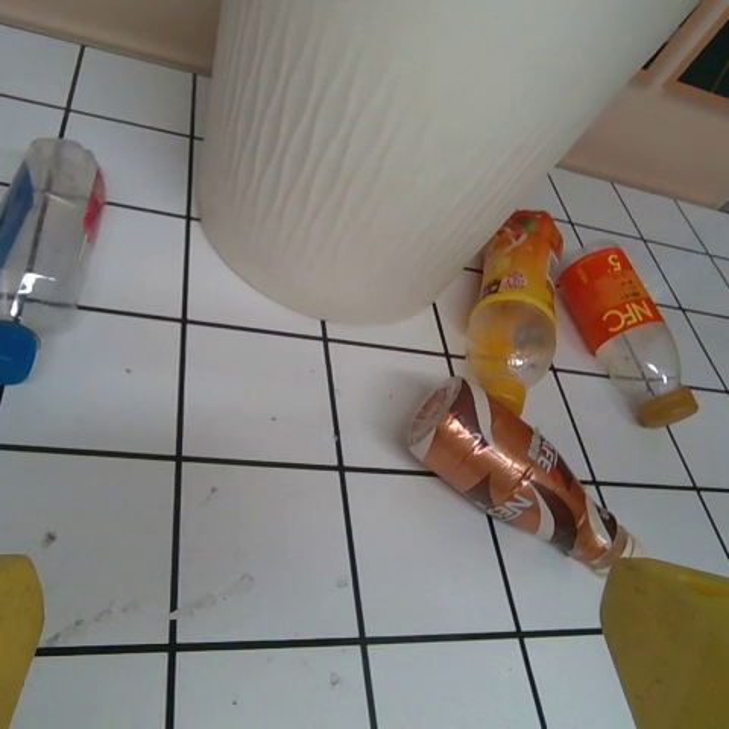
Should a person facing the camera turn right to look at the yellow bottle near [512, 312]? no
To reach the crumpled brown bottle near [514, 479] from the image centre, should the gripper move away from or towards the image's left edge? away from
